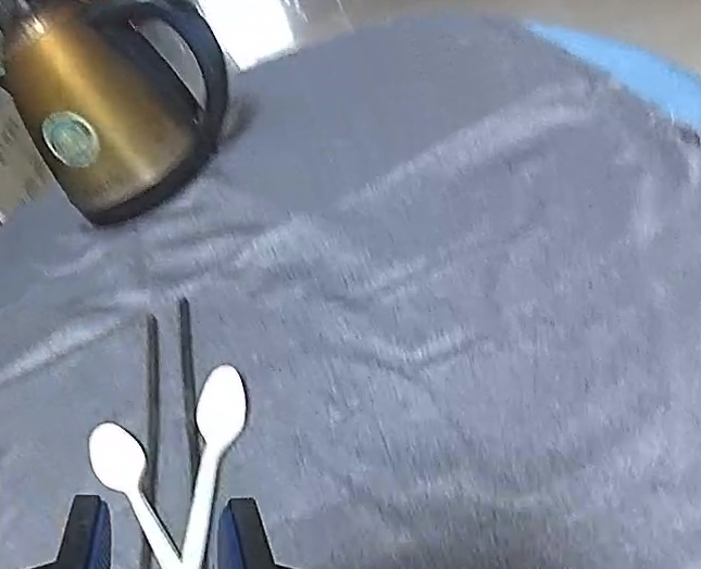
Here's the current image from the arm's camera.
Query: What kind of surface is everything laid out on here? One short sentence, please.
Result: Things are resting on a surface covered with a wrinkled grey cloth.
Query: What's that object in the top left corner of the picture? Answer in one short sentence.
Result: It's a gold-coloured kettle with a black handle and a round emblem on its side.
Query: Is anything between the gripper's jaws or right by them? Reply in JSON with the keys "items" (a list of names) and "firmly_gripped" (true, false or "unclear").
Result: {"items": ["white spoons", "thin dark sticks"], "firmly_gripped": "unclear"}
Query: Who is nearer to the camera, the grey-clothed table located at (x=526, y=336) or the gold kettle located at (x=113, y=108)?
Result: the grey-clothed table
